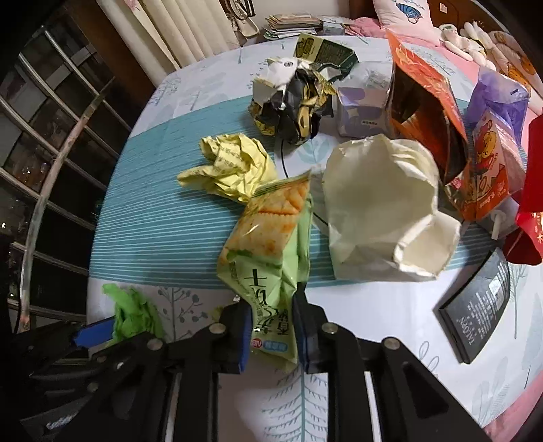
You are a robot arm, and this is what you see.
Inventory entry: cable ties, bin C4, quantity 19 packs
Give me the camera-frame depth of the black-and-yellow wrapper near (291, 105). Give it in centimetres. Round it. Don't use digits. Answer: fourteen centimetres
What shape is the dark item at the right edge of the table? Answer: Roughly rectangular
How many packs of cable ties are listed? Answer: The entry lists 19 packs of cable ties.
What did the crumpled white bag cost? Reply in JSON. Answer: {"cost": null, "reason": "The photo can't show what the bag cost."}
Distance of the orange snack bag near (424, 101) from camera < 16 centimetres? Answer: yep
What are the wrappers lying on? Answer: A patterned cloth with stripes
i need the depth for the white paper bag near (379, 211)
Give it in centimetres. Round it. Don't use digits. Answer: eight centimetres
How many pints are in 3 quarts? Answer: There are 6 pints in 3 quarts.
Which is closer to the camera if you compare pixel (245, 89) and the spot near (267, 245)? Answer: the spot near (267, 245)
